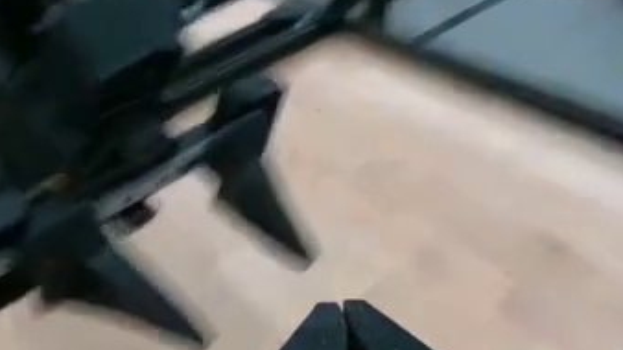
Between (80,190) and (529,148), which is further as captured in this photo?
(529,148)

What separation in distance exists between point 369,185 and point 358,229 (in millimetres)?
49

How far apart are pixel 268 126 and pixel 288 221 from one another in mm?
54

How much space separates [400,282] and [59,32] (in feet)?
0.852

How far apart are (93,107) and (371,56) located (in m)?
0.430

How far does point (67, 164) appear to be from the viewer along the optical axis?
25.3 centimetres

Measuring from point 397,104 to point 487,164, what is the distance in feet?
0.383

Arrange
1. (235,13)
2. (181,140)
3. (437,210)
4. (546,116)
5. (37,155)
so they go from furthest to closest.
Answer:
(235,13) > (546,116) > (437,210) > (181,140) > (37,155)

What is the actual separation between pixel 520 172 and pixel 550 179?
0.072 feet

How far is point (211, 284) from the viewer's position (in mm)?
415

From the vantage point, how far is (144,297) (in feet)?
0.748

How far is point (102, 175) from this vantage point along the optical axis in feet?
0.847

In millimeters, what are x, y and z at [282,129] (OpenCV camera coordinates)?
(-27, -40, 551)

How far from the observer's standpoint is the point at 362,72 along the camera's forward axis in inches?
24.03

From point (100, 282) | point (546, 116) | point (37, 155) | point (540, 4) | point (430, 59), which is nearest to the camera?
point (100, 282)

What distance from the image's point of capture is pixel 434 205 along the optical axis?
17.71 inches

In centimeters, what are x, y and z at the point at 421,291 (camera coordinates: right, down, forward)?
(7.1, 7.6, 38.8)

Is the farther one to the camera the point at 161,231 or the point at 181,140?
the point at 161,231

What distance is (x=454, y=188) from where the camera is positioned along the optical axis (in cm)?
46.2

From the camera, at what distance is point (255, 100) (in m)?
0.299

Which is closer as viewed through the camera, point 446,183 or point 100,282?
point 100,282

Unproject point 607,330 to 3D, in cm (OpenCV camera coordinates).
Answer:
(17.2, 9.1, 35.0)

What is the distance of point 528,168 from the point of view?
46.8 cm
